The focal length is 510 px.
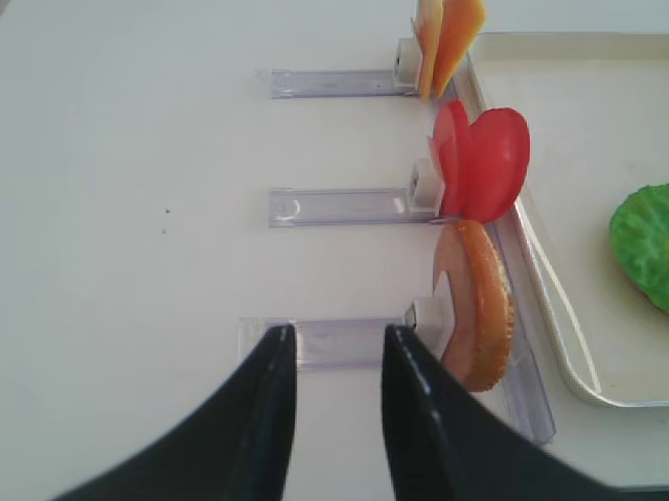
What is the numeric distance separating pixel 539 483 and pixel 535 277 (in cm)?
31.5

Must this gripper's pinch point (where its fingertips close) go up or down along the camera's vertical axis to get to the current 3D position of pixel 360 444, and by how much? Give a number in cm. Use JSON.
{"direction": "down", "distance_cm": 9.7}

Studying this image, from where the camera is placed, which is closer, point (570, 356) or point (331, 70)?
point (570, 356)

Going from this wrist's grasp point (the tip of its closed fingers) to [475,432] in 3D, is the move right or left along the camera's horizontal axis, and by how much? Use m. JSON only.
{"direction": "right", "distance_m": 0.019}

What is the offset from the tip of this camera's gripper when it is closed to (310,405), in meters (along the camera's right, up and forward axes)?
(-0.016, -0.079, 0.186)

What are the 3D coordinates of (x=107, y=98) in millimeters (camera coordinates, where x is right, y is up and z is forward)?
(-205, 116, 464)

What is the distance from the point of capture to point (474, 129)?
358 mm

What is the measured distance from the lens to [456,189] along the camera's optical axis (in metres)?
0.34

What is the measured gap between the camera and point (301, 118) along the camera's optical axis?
456 millimetres

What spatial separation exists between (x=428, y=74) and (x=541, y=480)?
415mm

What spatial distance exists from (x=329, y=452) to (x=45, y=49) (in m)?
0.46

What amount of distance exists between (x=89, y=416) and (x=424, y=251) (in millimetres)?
241

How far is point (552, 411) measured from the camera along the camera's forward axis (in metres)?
0.31

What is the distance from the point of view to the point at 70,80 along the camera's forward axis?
0.48m

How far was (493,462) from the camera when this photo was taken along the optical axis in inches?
2.60

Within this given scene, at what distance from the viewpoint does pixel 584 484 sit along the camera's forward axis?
0.201 ft

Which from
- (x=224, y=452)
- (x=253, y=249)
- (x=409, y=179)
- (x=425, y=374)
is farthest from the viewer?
(x=409, y=179)

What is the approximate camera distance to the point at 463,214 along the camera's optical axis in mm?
367

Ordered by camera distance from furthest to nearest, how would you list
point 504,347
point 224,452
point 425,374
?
point 504,347 > point 425,374 > point 224,452

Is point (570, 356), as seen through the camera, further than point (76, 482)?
Yes

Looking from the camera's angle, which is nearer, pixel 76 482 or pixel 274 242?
pixel 76 482

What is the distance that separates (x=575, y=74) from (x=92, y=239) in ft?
1.48

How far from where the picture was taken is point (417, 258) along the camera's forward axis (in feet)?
1.22

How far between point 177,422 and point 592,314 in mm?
275

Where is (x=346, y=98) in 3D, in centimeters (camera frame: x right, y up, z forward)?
(1.0, 11.9, 47.4)

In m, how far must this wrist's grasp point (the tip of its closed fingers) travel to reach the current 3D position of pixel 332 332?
0.22

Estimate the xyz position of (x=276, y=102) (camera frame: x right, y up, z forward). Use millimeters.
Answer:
(-54, 114, 468)
